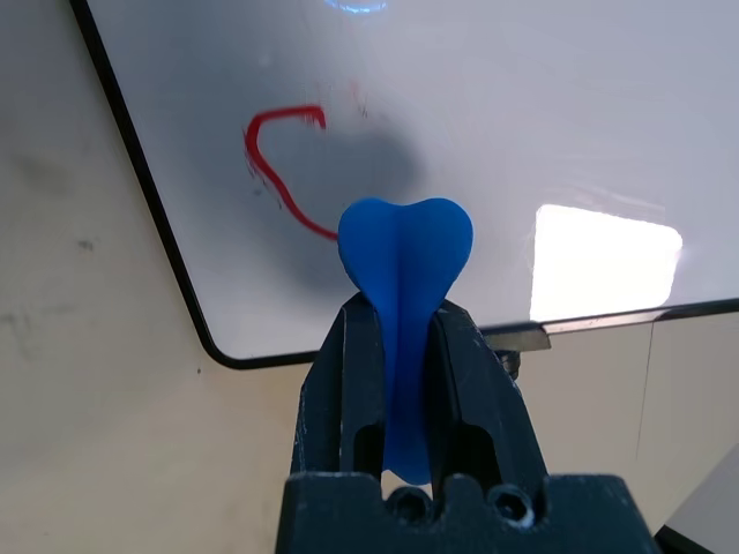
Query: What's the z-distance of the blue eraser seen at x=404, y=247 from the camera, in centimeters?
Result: 11.0 centimeters
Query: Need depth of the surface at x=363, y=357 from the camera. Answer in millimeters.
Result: 91 millimeters
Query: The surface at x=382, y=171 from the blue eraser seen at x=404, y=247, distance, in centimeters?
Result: 6.1 centimeters
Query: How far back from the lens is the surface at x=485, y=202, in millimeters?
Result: 171 millimeters
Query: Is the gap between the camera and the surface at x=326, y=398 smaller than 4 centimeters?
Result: no
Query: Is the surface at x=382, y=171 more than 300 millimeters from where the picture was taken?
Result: no
